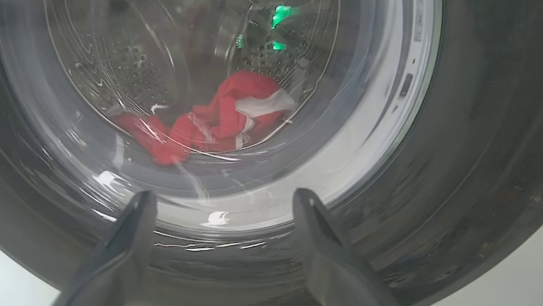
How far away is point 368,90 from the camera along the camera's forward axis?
333 mm

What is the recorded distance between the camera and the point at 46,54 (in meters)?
0.274

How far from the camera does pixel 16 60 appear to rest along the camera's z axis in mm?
253

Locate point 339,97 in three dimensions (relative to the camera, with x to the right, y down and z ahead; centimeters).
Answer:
(6.5, -5.3, 34.2)

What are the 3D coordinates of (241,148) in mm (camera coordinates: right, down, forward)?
(-34, -5, 380)

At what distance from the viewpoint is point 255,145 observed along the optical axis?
38.0 cm

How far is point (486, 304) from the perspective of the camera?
0.801 meters

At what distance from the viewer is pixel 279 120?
37.4cm

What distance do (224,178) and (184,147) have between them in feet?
0.188

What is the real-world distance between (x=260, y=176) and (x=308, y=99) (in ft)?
0.303

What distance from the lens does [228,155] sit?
0.375m

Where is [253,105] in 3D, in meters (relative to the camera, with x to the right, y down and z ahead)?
(-0.020, -0.052, 0.379)

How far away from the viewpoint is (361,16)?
30.4 cm

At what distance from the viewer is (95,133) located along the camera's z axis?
1.048ft
